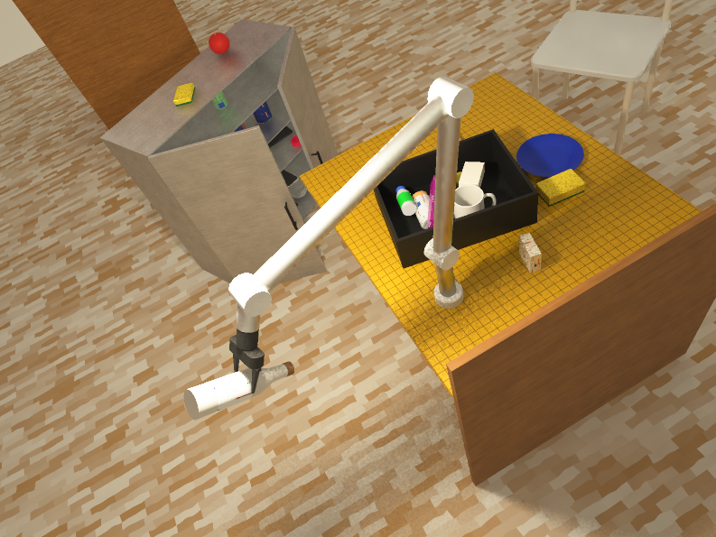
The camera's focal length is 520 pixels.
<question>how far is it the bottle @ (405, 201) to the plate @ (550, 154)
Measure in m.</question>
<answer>0.49 m</answer>
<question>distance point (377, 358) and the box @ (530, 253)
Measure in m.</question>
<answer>0.88 m</answer>
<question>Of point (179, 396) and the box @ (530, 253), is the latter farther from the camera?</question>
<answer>No</answer>
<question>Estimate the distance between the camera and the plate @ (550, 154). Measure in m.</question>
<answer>1.62 m</answer>
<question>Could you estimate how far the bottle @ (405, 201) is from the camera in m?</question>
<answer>1.53 m</answer>
